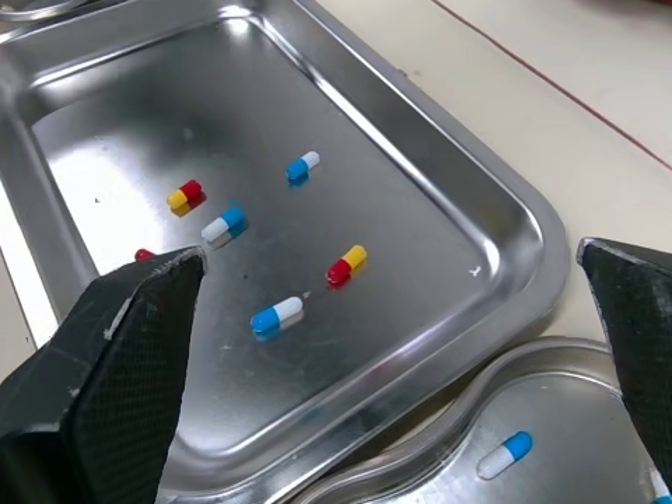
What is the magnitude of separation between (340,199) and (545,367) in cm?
12.2

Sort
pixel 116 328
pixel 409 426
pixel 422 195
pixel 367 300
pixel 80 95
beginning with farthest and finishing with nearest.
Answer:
1. pixel 80 95
2. pixel 422 195
3. pixel 367 300
4. pixel 409 426
5. pixel 116 328

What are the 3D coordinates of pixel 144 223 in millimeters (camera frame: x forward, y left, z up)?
(264, 92, 14)

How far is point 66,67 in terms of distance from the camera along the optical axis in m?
0.331

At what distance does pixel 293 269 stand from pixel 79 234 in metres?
0.104

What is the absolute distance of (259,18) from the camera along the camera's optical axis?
14.11 inches

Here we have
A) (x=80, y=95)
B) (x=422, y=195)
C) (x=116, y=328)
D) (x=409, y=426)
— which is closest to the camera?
(x=116, y=328)

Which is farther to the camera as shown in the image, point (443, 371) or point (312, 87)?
point (312, 87)

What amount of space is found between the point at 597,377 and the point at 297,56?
248 millimetres

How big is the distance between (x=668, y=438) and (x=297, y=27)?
320 mm

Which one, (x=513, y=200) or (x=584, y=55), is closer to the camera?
(x=513, y=200)

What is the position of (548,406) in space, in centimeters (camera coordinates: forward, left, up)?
(20.5, -7.9, -5.8)

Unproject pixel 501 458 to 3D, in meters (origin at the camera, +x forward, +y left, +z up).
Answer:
(0.196, -0.059, -0.073)

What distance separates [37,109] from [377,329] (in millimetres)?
235

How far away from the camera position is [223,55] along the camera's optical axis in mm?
340

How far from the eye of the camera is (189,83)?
0.325m

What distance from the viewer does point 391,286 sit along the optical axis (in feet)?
0.797

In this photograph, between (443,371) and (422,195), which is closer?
(443,371)

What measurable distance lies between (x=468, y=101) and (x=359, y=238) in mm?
114

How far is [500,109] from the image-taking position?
304mm

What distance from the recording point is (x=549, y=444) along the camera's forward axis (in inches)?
7.85

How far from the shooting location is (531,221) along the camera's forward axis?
0.236 metres

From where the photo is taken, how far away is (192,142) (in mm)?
297
